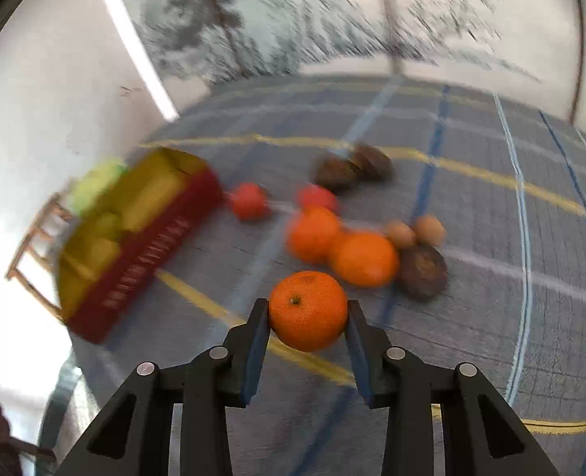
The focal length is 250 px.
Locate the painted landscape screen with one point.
I can't tell, because I don't see any painted landscape screen.

